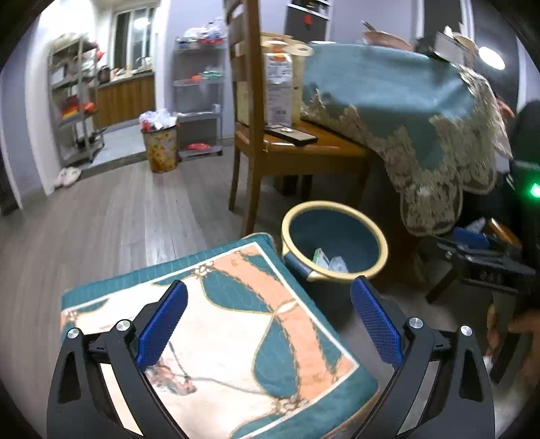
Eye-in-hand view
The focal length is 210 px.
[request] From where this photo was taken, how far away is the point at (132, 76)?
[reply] 189.6 cm
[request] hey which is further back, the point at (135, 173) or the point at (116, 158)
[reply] the point at (116, 158)
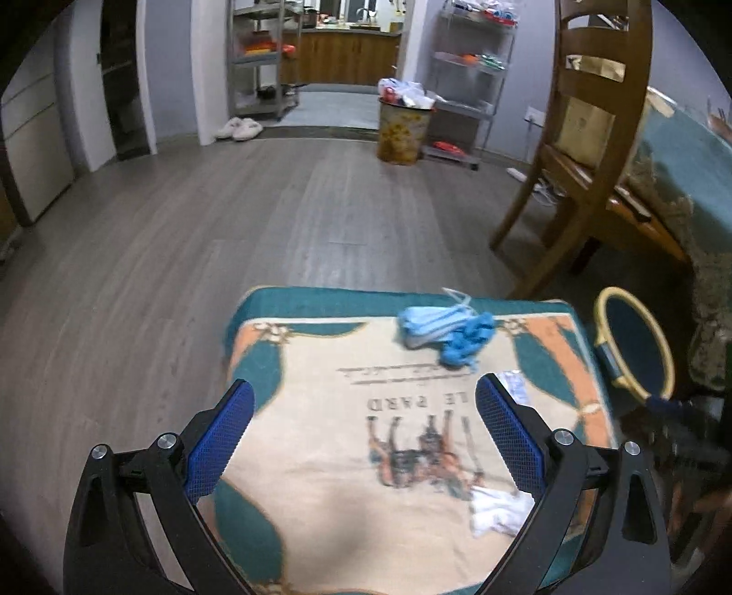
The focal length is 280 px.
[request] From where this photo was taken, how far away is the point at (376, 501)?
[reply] 21.7 cm
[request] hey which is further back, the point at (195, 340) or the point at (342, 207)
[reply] the point at (342, 207)
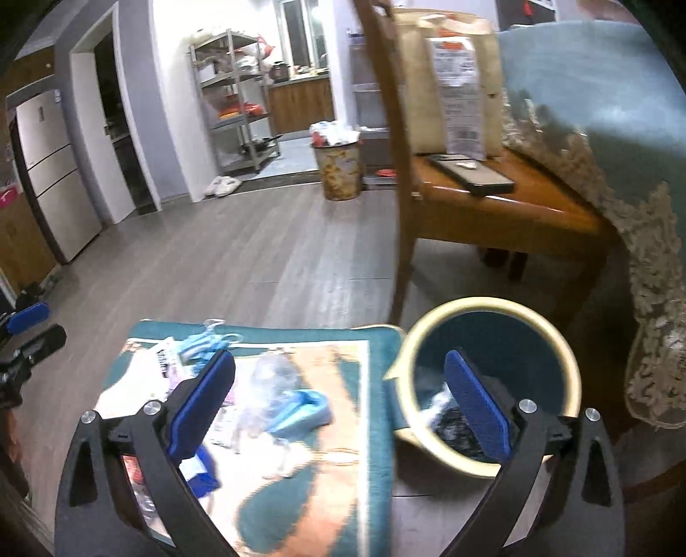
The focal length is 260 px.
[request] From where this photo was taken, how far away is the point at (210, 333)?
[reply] 36.1 cm
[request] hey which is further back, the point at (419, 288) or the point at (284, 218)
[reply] the point at (284, 218)
